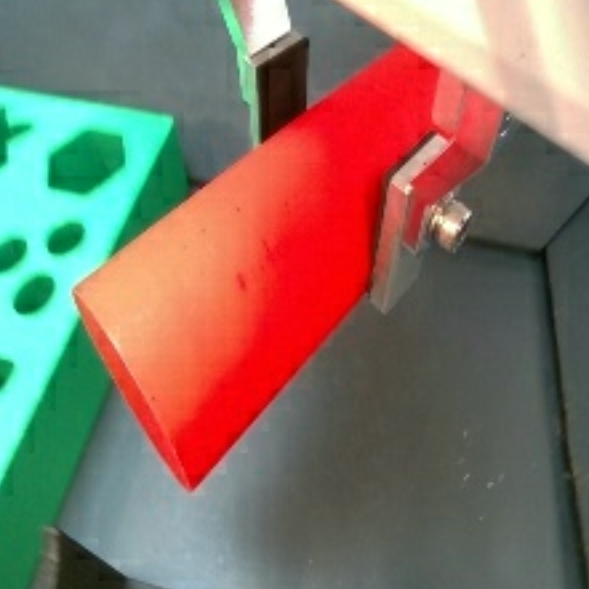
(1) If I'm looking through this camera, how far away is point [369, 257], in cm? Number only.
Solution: 13.4
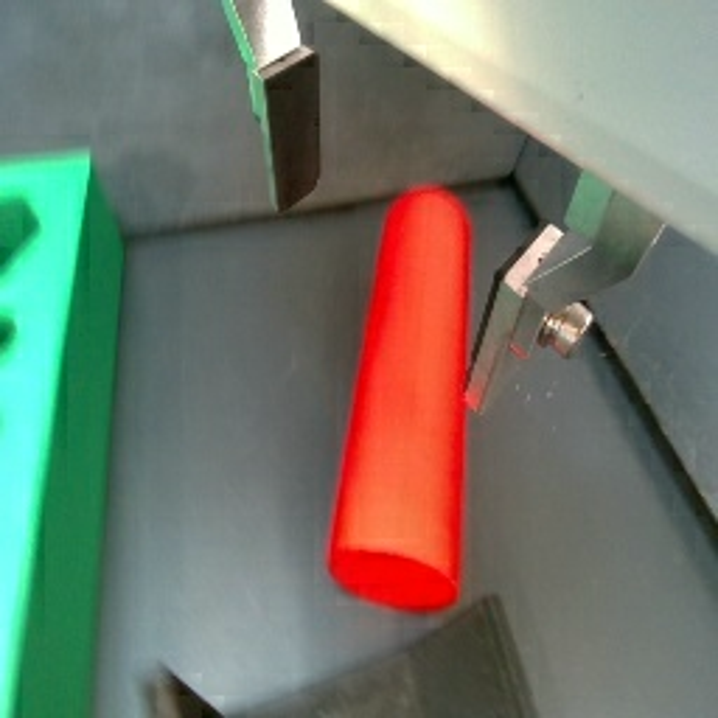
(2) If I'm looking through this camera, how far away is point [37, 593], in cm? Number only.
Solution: 14.0
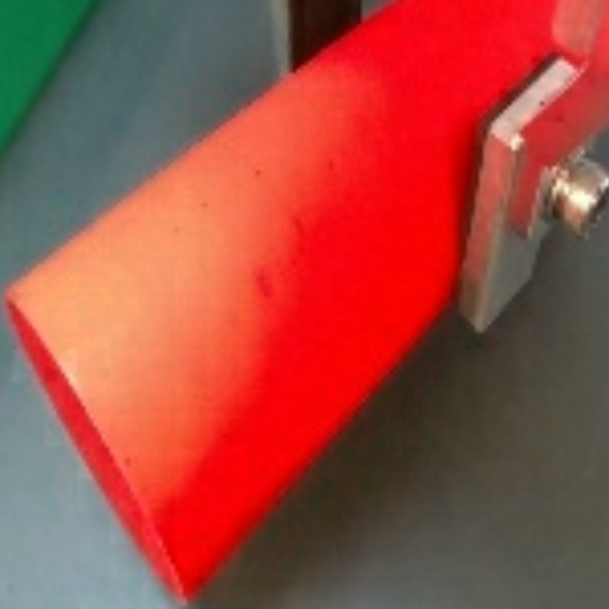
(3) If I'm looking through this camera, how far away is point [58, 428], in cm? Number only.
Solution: 16.2
